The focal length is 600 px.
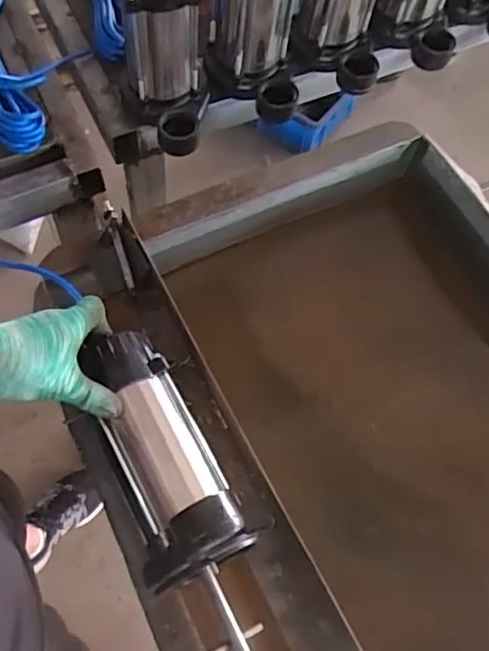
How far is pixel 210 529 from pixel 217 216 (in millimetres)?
451

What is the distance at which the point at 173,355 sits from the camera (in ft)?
2.217

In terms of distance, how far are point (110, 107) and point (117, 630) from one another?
1059mm

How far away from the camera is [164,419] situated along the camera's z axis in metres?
0.572

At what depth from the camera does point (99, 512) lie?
131.4 cm

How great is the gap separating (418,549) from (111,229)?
1.828 feet

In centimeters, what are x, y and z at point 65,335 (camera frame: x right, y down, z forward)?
(-16.1, 0.9, 53.2)

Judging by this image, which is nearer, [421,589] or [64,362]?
[64,362]

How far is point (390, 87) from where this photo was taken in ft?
6.814

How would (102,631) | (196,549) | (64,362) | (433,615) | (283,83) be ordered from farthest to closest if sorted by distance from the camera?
1. (102,631)
2. (283,83)
3. (433,615)
4. (64,362)
5. (196,549)

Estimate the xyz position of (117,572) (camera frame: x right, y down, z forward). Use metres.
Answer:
(-0.283, 0.547, 1.322)

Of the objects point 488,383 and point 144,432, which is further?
point 488,383

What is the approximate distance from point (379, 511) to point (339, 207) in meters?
0.455

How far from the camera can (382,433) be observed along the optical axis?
0.905 m

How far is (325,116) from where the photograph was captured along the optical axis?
1.780 m

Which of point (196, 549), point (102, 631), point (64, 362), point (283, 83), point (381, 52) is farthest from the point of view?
point (102, 631)

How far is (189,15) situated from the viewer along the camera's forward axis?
728 mm

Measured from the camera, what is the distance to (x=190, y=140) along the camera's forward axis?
80.4 centimetres

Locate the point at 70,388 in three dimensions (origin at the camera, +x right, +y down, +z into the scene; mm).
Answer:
(-156, 56, 531)

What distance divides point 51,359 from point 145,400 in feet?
0.328

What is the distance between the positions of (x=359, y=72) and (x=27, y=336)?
63.8cm

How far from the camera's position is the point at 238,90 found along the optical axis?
86.1 cm

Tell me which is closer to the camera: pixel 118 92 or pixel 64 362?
pixel 64 362
